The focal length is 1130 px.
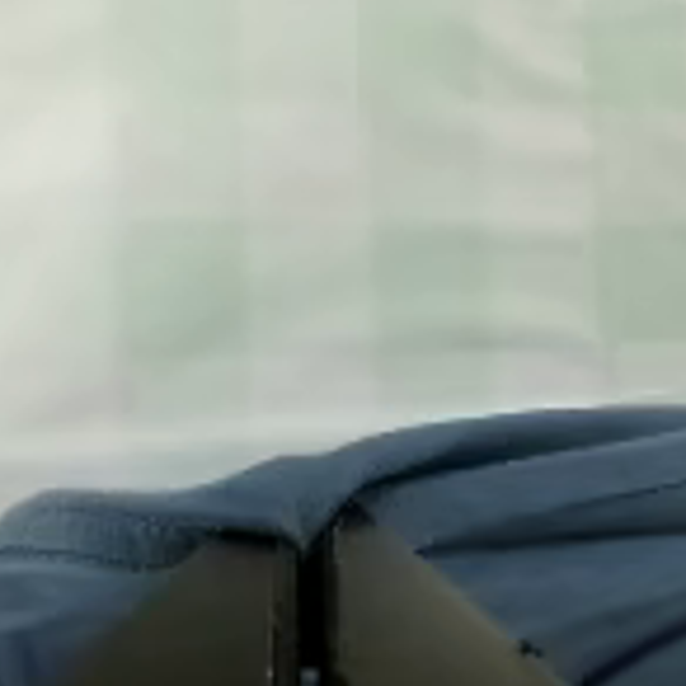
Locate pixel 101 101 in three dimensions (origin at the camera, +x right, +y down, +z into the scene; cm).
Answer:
(-7.0, -7.1, 32.8)

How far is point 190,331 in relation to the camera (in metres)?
0.330

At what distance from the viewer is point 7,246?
0.317 metres

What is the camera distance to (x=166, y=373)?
32.7cm

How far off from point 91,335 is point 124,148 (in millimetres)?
56

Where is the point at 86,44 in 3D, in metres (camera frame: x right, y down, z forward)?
(-0.074, -0.087, 0.328)

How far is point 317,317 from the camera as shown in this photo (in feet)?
1.123

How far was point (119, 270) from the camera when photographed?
0.326 meters

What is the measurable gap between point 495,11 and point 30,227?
165 millimetres

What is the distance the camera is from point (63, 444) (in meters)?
0.317

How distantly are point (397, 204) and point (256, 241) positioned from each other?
47 mm

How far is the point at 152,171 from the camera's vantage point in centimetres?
33.1

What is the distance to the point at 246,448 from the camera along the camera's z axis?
0.332 m

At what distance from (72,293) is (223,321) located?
4.4 centimetres

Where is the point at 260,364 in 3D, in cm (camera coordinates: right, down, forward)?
(-2.4, 0.6, 33.6)

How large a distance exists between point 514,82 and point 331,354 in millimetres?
109

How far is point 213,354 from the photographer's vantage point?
0.332 metres

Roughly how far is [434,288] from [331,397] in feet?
0.158
